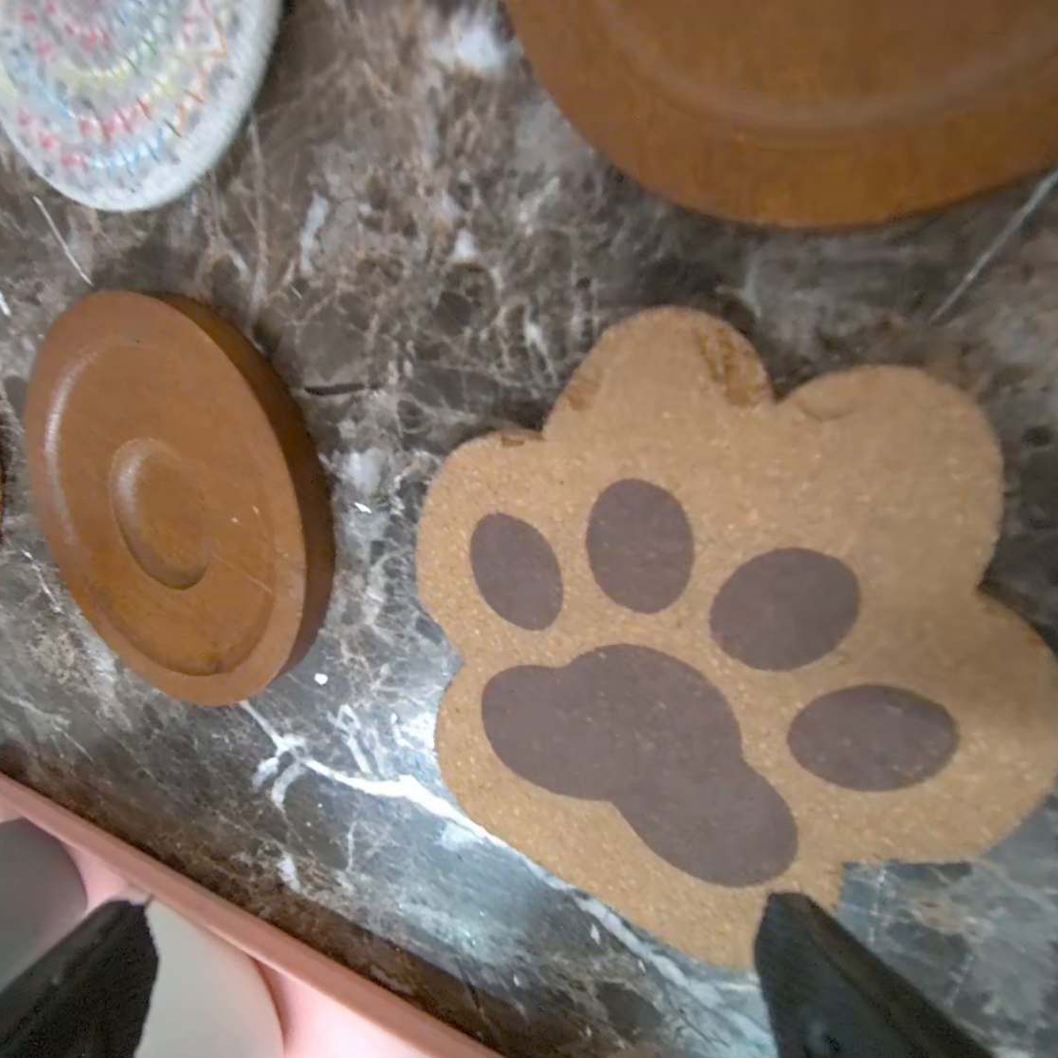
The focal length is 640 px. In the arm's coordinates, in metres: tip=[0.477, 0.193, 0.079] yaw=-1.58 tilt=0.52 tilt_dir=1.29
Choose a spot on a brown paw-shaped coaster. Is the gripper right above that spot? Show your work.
Brown paw-shaped coaster: pixel (745, 701)
Going straight down, the gripper lands at: (571, 735)
Offset right in the picture ≈ 0.033 m
Offset up in the picture ≈ 0.017 m
Picture right, in the arm's axes = (cos(yaw), sin(yaw)) = (cos(-1.58), sin(-1.58)) = (-0.009, -1.000)
Picture up, in the arm's axes = (-sin(yaw), cos(yaw)) = (1.000, -0.009)
Move = offset right * picture right + offset up * picture up = 0.033 * (-0.009, -1.000) + 0.017 * (1.000, -0.009) = (0.017, -0.033) m
New position = tip + move = (0.477, 0.193) + (0.017, -0.033) = (0.494, 0.160) m
Length of the move = sqrt(0.017^2 + (-0.033)^2) = 0.037 m
Lined up (within 0.02 m)? 0.037 >= 0.02, so no
